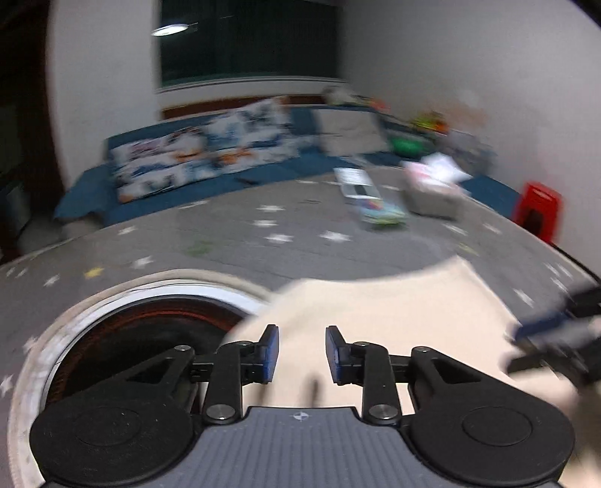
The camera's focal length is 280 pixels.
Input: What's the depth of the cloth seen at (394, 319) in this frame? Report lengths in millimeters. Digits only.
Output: 233
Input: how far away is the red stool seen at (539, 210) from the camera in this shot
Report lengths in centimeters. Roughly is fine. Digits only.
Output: 123
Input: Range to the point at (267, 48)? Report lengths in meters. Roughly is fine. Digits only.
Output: 2.21
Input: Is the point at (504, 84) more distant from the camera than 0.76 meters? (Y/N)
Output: Y.
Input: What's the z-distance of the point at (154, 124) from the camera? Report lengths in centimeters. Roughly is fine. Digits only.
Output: 149
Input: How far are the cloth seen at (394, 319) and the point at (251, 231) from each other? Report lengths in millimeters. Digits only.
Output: 223
